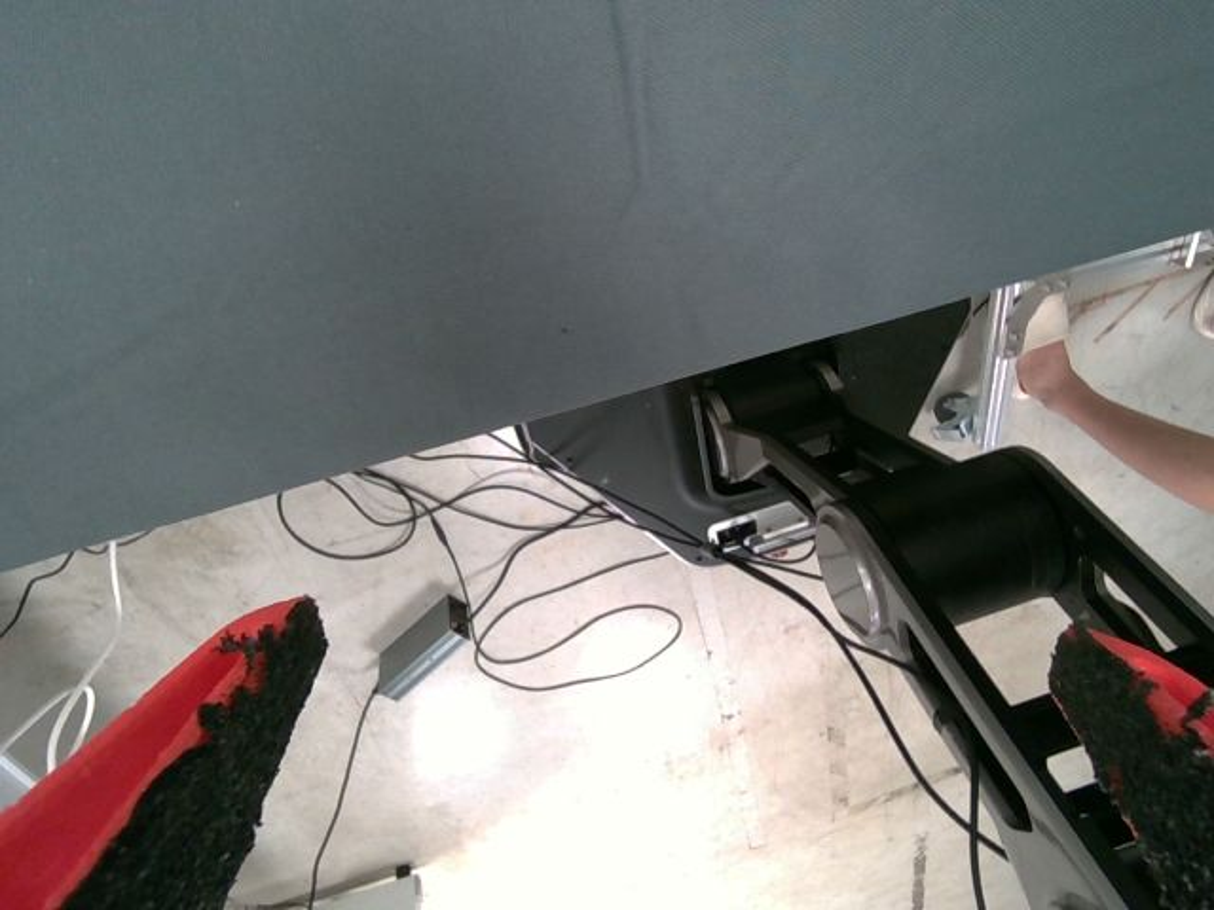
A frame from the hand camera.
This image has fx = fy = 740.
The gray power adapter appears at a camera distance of 147.9 centimeters.
